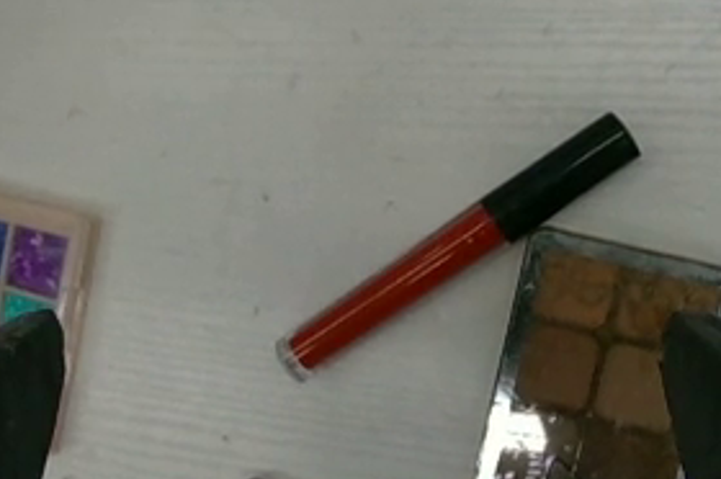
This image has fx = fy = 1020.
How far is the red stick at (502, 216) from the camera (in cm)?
25.5
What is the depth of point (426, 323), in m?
0.26
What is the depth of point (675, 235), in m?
0.25
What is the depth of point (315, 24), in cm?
26.8
